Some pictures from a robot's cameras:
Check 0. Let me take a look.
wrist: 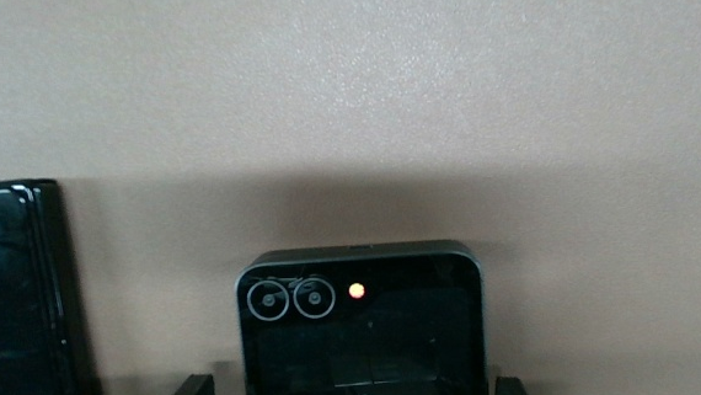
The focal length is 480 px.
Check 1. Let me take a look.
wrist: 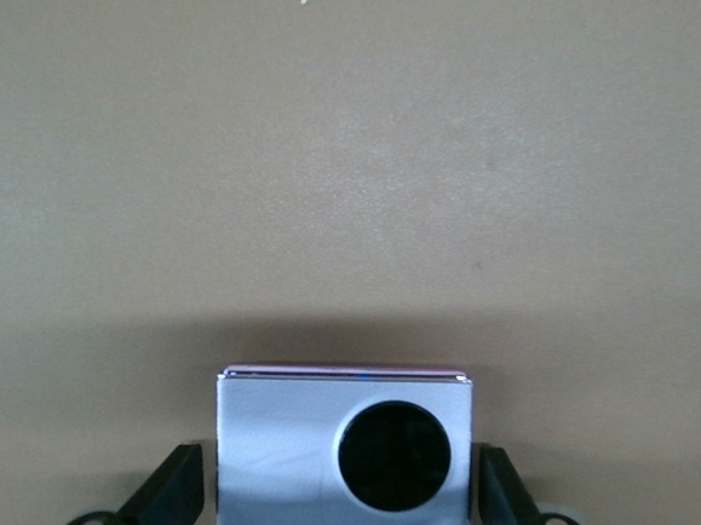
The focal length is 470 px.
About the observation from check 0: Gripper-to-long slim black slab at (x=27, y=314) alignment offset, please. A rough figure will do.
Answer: Left: 0.10 m, then up: 0.03 m.
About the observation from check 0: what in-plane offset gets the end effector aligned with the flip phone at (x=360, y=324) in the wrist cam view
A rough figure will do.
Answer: Right: 0.00 m, then up: 0.03 m.
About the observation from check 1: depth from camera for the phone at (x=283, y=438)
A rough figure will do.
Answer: 0.13 m.
